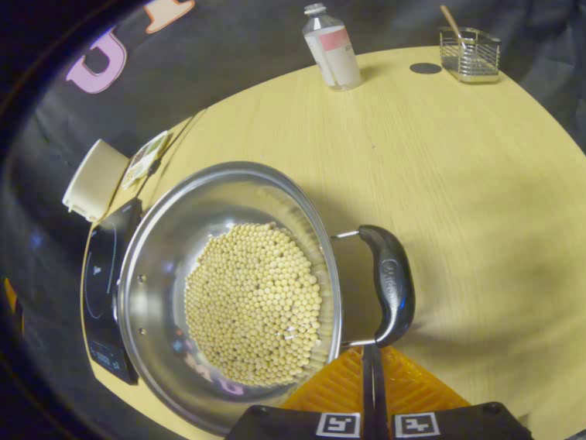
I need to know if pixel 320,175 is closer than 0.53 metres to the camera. yes
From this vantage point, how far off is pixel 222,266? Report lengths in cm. 26.3 centimetres
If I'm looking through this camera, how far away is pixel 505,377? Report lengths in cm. 10.2 centimetres
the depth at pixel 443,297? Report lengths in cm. 16.2 centimetres
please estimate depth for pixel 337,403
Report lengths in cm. 7.0 centimetres
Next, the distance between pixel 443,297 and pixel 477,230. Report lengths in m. 0.077 metres
